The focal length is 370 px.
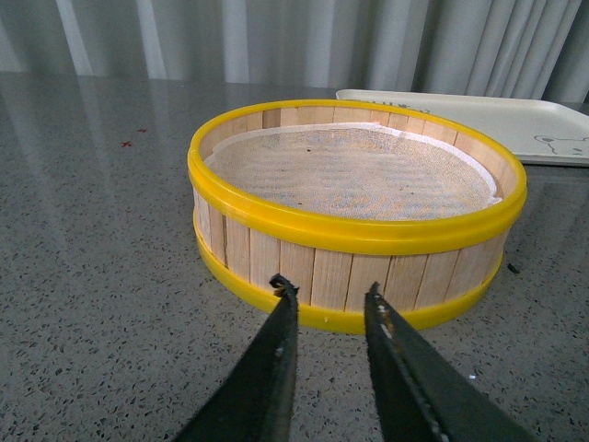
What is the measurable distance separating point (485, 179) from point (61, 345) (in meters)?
0.280

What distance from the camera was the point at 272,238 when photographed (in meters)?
0.174

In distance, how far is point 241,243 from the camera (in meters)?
0.188

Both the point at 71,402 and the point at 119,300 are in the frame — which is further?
the point at 119,300

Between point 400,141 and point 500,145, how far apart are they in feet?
0.306

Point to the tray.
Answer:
(515, 124)

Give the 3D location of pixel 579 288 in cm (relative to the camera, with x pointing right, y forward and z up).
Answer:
(18.5, 23.5, -4.0)

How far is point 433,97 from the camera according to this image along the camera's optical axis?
658 millimetres

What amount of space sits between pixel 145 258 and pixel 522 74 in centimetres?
75.1

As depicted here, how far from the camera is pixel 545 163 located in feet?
1.355

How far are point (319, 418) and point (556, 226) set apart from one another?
26.8 cm

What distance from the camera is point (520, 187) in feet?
0.667

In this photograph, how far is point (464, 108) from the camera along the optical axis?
0.637 metres

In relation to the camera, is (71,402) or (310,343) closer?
(71,402)

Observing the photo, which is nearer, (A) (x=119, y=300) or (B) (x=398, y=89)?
(A) (x=119, y=300)

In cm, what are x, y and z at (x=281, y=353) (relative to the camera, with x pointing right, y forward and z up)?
(-0.3, 7.3, -2.5)

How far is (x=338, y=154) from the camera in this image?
0.331 metres

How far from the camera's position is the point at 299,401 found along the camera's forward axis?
15.9 centimetres
